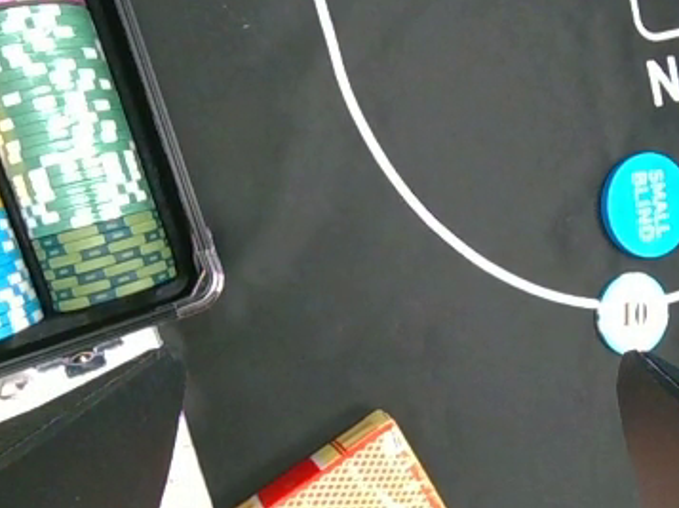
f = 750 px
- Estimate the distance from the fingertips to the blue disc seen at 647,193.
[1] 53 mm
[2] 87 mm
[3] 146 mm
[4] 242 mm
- [4] 242 mm
